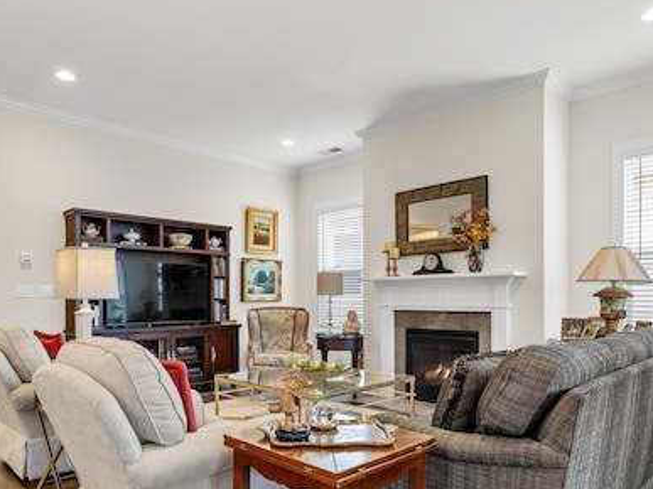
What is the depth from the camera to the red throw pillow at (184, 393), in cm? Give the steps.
Opposite edges: (169, 359), (196, 430)
True span across the line of sight: about 30.7 cm
Span in pixels = sqrt((196 - 169)^2 + (430 - 359)^2) = 76 px
Focal length: about 520 px
Depth = focal length * true span / span in pixels = 520 * 30.7 / 76 = 210.1 cm
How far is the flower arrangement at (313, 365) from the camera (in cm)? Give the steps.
Opposite edges: (287, 365), (345, 367)
True span across the line of sight: about 37.1 cm
Span in pixels = sqrt((345 - 287)^2 + (367 - 365)^2) = 58 px
Depth = focal length * true span / span in pixels = 520 * 37.1 / 58 = 332.6 cm
